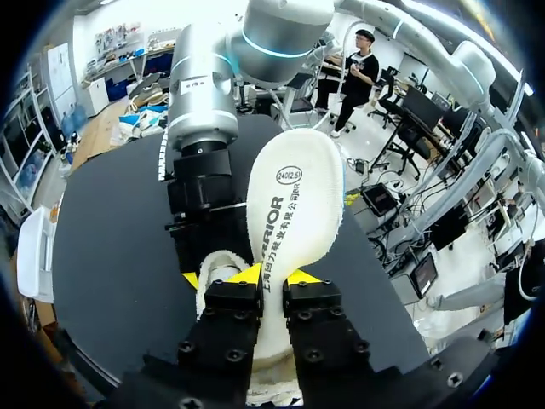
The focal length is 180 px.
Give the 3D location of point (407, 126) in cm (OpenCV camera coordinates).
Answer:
(158.1, -87.8, 157.3)

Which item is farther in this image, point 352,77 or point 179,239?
point 352,77

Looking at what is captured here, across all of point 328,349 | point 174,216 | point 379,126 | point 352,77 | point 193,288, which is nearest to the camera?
point 328,349

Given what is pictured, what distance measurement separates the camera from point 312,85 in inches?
64.79

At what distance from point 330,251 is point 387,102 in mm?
3496

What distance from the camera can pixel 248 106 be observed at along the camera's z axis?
1808 millimetres

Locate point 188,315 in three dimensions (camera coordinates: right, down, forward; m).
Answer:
(-0.118, 0.159, 0.191)

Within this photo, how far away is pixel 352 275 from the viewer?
0.867 feet

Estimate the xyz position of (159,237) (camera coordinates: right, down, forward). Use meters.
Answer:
(-0.188, 0.060, 0.248)

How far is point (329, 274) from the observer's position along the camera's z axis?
0.261m

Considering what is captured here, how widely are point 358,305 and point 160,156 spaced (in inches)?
14.58

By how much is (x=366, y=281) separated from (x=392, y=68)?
439.3 centimetres

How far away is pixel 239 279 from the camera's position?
0.288 ft

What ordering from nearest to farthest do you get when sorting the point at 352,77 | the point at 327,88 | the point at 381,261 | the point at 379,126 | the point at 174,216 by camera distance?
the point at 174,216 → the point at 381,261 → the point at 352,77 → the point at 327,88 → the point at 379,126

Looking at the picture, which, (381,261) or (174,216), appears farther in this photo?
(381,261)

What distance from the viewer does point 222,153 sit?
0.193 meters

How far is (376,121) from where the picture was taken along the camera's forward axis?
8.919ft

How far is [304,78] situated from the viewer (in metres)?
1.053

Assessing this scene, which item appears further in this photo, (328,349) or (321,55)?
(321,55)

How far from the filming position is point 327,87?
1868 mm

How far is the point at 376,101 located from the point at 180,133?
4.104 meters

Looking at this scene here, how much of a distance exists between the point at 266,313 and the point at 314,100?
2487mm

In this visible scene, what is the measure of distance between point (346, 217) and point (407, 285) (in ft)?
2.785
